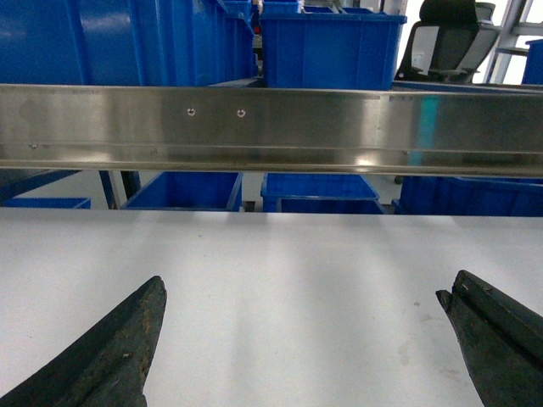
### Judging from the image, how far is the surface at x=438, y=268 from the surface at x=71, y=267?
They're about 43.2 cm apart.

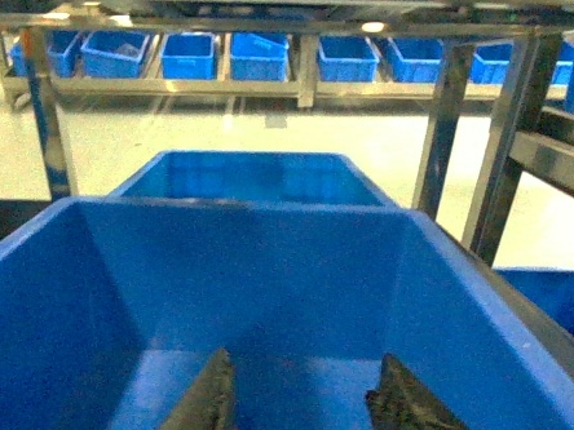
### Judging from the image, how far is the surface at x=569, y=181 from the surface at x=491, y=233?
They're about 21.1 cm apart.

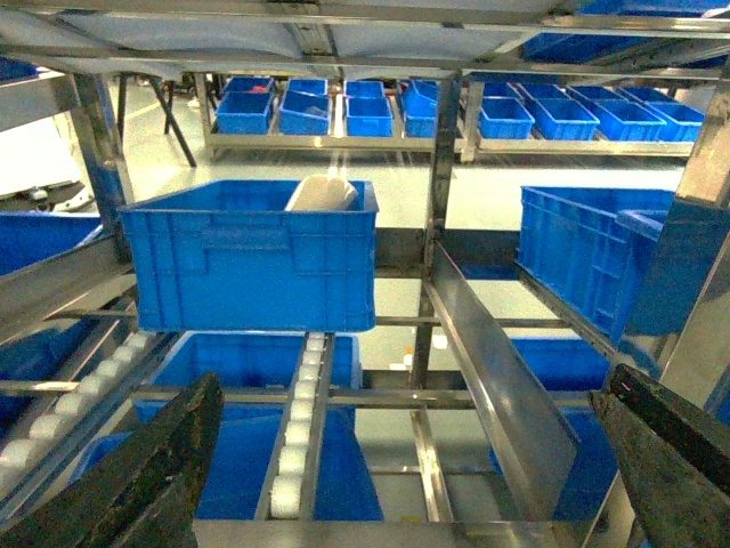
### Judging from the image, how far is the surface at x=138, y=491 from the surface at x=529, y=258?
They're about 92.0 cm apart.

